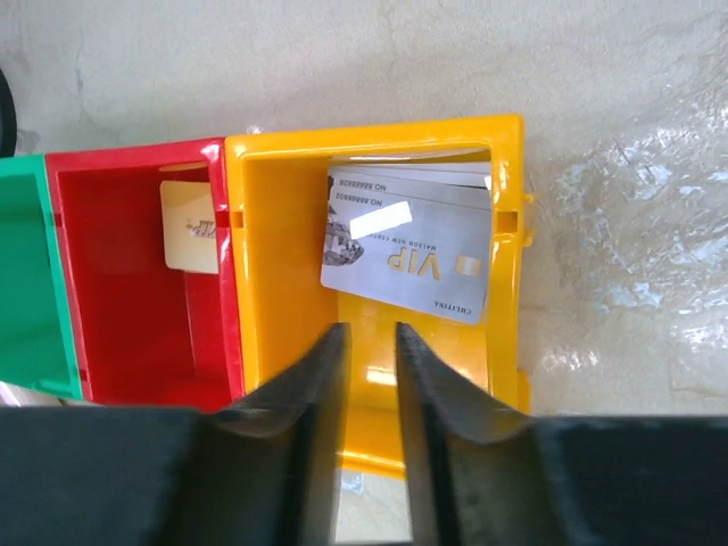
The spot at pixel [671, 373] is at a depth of 20.7 cm.
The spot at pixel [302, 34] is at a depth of 24.5 cm.
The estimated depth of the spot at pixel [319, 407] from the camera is 8.1 cm.
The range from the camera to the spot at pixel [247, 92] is 26.5 cm.
